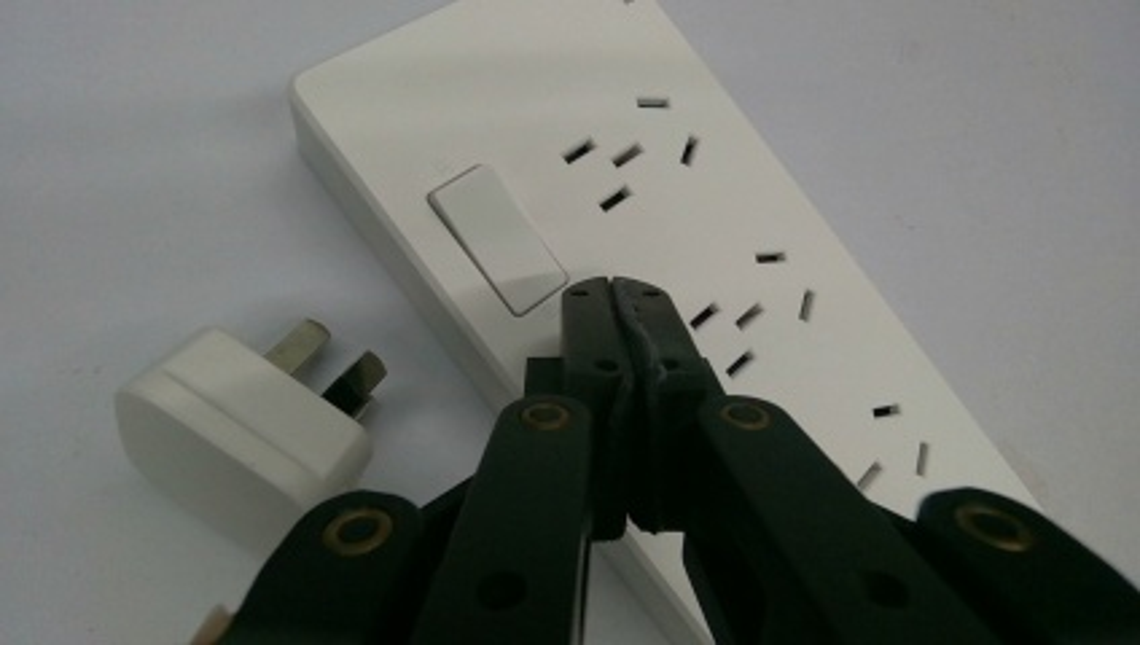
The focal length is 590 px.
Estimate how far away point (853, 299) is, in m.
0.14
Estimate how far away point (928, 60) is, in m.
0.20
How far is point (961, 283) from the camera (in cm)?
17.9
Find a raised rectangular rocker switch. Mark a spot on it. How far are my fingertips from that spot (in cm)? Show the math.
Where the fingertips would meet: at (619, 361), depth ≈ 11.4 cm
Raised rectangular rocker switch: at (496, 240), depth ≈ 11.3 cm
Forward = object depth - fingertip depth = 11.3 - 11.4 = -0.1 cm
Right of the fingertips ≈ -2.4 cm
Down from the fingertips ≈ -2.3 cm
Total distance = √(forward² + right² + down²) = √((-0.1)² + (-2.4)² + (-2.3)²) = 3.3 cm
